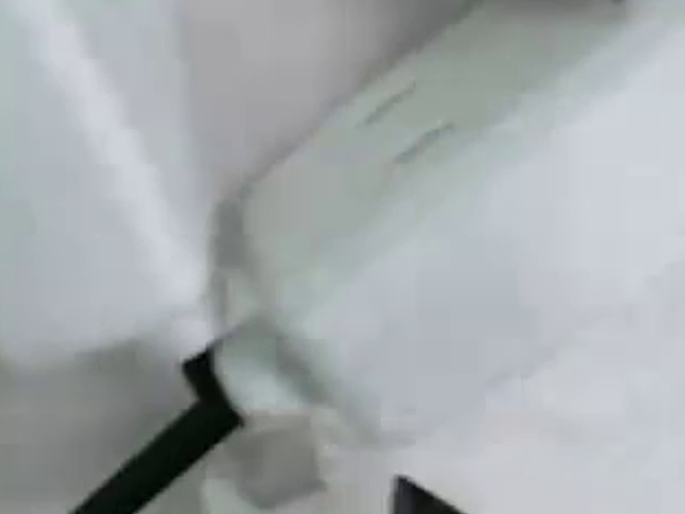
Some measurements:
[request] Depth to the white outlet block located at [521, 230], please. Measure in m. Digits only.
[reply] 0.10
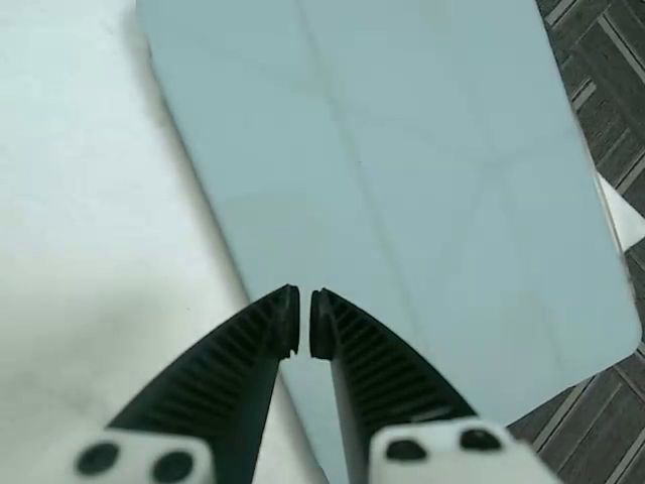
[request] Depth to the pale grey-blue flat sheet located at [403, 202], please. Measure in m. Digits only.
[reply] 0.22
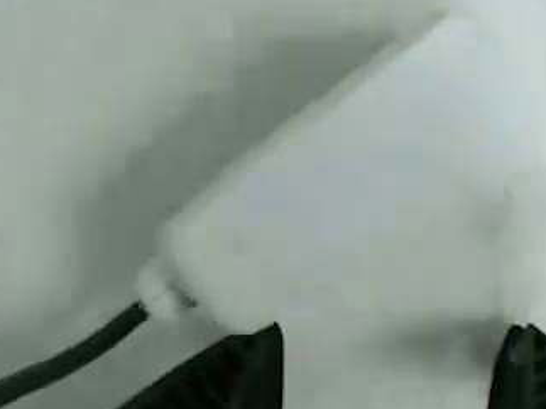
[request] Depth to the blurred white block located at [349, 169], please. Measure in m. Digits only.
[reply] 0.14
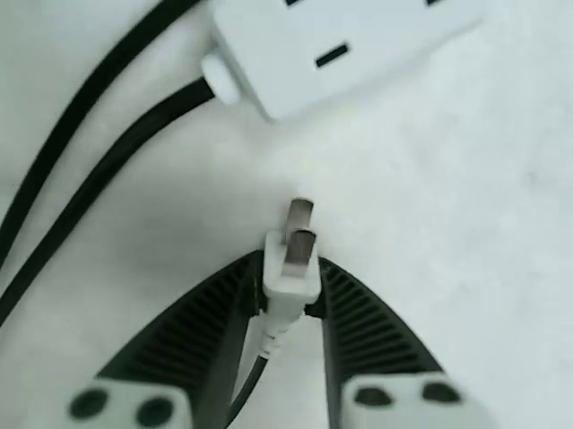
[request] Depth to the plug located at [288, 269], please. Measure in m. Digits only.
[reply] 0.11
